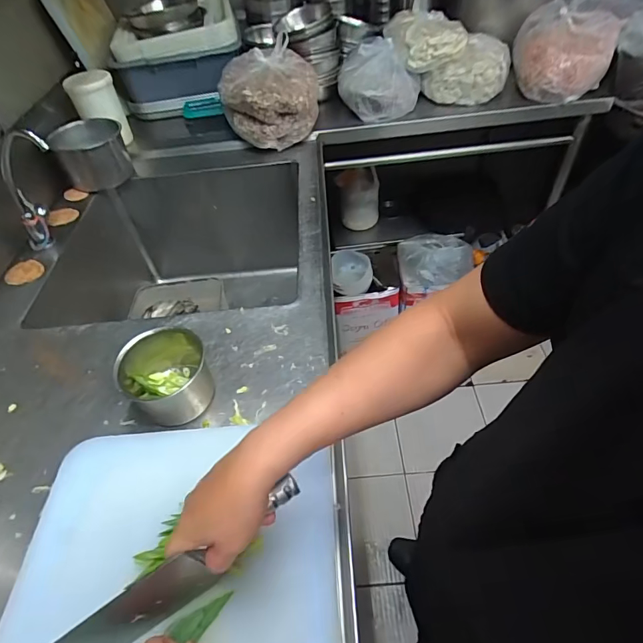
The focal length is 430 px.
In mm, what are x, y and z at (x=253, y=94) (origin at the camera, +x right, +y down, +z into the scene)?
(-158, -531, 1004)

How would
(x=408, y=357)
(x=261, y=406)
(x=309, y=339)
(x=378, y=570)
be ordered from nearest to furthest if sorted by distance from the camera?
(x=408, y=357), (x=261, y=406), (x=309, y=339), (x=378, y=570)

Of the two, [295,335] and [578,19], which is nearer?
[295,335]

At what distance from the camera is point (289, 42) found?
3.514 ft

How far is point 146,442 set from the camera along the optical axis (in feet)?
1.807

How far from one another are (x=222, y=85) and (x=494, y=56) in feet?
2.315

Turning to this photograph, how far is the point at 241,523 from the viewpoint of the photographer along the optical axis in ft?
1.188

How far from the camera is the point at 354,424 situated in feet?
1.290

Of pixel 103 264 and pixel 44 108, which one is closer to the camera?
pixel 44 108

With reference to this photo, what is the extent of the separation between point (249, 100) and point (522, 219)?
1.212 metres

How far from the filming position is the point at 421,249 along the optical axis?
4.738 ft

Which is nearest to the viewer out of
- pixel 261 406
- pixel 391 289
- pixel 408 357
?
pixel 408 357

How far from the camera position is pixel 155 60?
3.746 feet

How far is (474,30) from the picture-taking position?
1.218 metres

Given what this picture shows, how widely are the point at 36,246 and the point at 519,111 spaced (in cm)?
120.3

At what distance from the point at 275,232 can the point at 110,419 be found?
2.563 feet

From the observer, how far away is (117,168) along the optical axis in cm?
104.5

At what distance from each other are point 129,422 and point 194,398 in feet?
0.359

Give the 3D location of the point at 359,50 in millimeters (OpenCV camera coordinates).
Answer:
(99, -714, 1131)

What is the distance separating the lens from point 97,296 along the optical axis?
51.18 inches

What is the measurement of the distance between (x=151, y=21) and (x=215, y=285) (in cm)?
76.3

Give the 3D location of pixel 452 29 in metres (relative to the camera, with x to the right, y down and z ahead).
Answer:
(0.335, -0.747, 1.096)

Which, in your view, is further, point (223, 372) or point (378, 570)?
point (378, 570)
